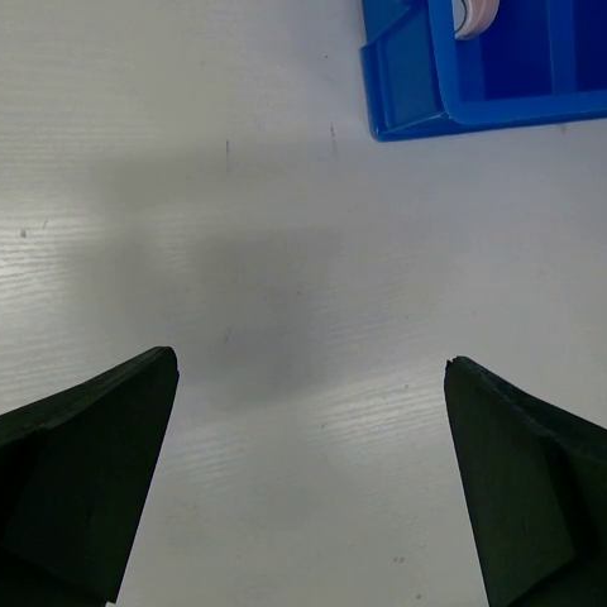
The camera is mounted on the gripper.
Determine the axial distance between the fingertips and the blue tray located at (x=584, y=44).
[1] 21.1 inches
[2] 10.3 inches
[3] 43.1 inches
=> [2]
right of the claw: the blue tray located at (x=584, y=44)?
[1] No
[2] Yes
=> [2]
